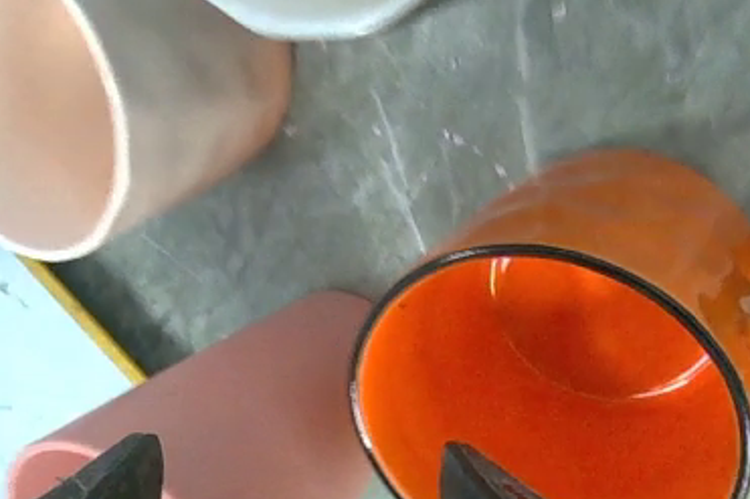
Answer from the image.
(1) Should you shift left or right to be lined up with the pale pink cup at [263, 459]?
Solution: Left
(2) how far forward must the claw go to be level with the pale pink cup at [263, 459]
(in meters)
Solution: 0.031 meters
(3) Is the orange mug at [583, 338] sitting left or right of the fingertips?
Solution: Right
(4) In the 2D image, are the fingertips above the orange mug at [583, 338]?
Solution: No
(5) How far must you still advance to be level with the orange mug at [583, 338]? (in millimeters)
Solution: 78 millimeters
